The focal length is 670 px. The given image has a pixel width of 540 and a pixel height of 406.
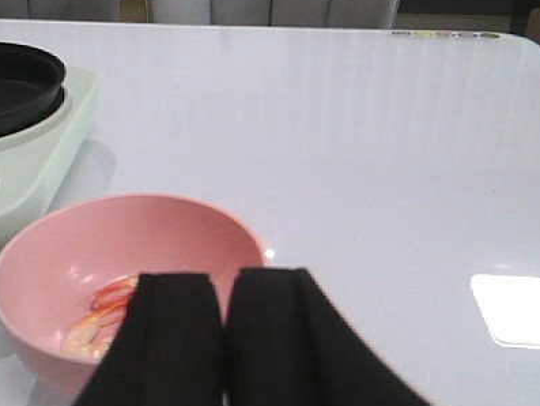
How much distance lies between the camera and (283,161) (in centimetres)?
55.9

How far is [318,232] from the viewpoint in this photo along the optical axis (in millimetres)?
470

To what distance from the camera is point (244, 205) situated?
49.4cm

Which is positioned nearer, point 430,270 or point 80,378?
point 80,378

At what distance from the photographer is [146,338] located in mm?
94

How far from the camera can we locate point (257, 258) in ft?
1.134

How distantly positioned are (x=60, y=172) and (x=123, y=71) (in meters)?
0.309

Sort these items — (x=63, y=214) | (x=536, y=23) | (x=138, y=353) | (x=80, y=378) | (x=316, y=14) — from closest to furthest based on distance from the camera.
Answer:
(x=138, y=353), (x=80, y=378), (x=63, y=214), (x=316, y=14), (x=536, y=23)

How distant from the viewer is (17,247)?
33.6 centimetres

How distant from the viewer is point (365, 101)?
67.8 centimetres

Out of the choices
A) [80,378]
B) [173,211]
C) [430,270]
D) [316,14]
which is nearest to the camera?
[80,378]

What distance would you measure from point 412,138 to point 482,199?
0.350 feet

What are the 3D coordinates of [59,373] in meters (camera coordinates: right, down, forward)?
(-0.089, 0.072, 0.285)

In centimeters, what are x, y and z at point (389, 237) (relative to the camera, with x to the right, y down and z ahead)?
(8.1, 2.3, 47.1)

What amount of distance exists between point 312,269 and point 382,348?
74mm

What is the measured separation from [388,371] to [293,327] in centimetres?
1.7

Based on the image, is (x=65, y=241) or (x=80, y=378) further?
(x=65, y=241)

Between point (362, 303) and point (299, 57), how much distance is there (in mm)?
440

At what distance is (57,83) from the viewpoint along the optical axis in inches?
18.41

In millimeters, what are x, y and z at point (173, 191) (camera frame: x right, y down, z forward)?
(-73, -8, 505)

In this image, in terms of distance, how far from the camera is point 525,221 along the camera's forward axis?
498 millimetres

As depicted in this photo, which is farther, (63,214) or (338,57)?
(338,57)

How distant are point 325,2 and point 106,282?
1.021 m
